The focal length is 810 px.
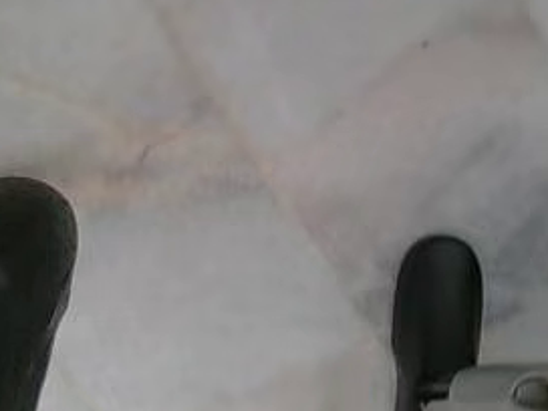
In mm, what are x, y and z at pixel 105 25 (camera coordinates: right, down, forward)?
(-134, -142, 636)

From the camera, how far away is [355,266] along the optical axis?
64.1cm

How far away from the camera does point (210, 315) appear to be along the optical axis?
2.104 ft

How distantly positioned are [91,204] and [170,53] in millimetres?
135

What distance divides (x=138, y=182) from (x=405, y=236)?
216mm

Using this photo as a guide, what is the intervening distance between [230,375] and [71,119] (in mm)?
239

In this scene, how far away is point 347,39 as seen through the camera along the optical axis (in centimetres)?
63.6

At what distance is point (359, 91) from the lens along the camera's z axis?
63.7 centimetres

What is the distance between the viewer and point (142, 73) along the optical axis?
0.637 metres

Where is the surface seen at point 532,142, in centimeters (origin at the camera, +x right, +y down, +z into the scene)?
(20.5, -5.0, 63.9)

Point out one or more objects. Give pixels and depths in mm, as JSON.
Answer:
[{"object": "floor", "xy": [232, 15], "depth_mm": 636}]

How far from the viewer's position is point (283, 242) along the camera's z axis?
0.640 metres

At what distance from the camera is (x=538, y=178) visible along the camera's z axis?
2.100 ft

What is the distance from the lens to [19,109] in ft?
2.092

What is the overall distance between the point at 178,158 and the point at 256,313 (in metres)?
0.138
